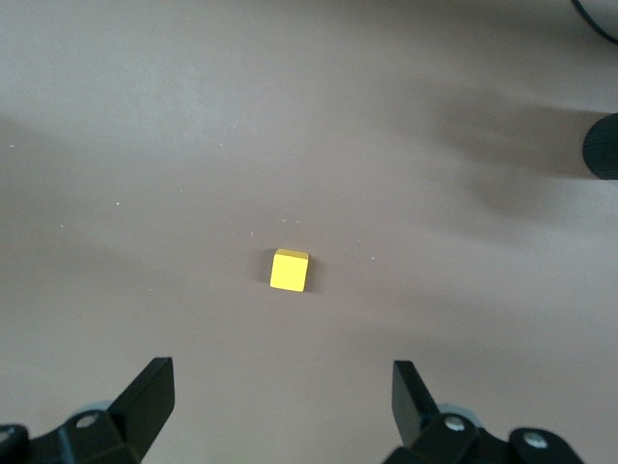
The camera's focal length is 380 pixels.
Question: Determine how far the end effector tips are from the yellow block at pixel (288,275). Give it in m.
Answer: roughly 0.394 m

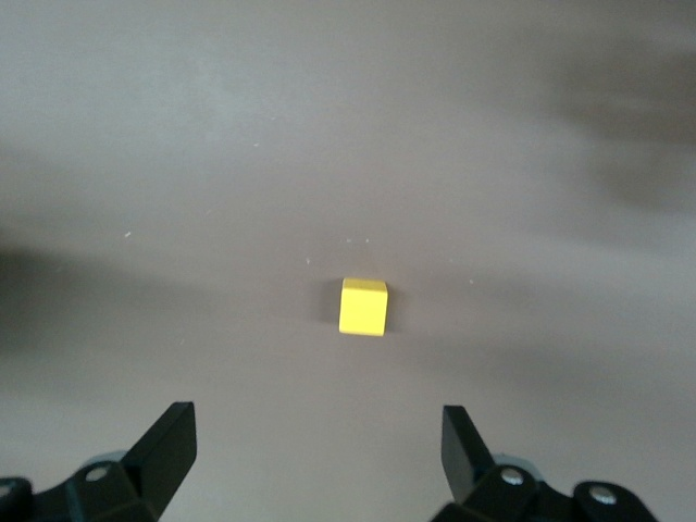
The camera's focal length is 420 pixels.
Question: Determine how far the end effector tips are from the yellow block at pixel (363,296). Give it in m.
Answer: roughly 0.304 m

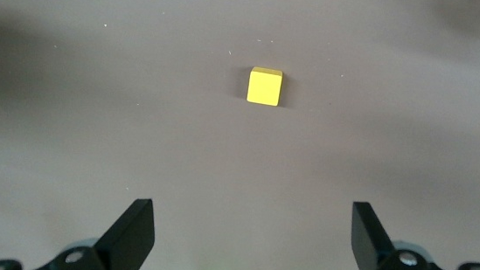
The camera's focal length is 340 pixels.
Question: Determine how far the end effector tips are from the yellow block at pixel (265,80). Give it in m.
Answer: roughly 0.385 m

